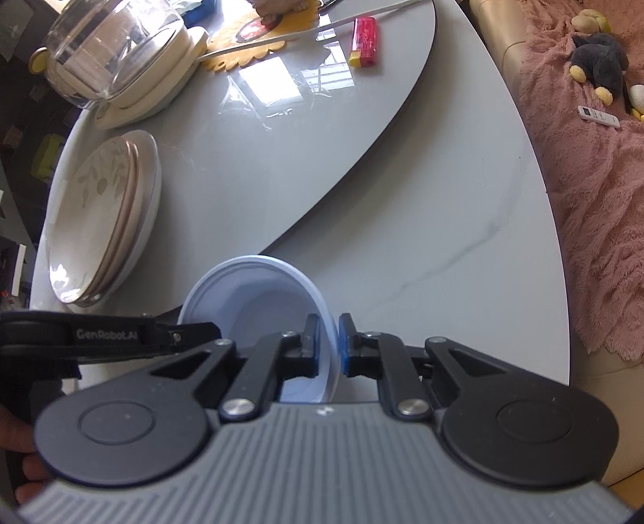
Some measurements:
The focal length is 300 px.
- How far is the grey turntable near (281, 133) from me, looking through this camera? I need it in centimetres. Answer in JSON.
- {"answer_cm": 23.7}
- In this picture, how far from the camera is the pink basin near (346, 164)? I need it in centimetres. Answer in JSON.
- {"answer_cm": null}
